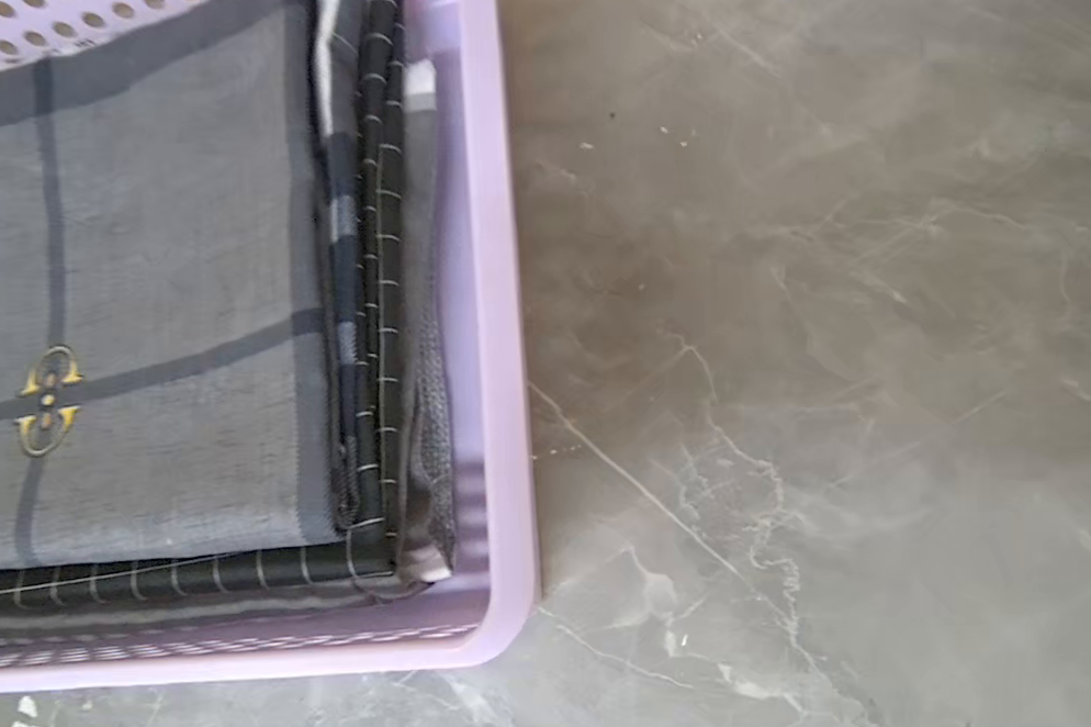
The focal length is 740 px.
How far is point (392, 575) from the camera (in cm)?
24.6
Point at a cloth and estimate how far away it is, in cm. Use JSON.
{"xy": [86, 255], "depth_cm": 27.1}
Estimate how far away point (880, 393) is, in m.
0.248
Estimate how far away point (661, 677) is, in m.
0.252
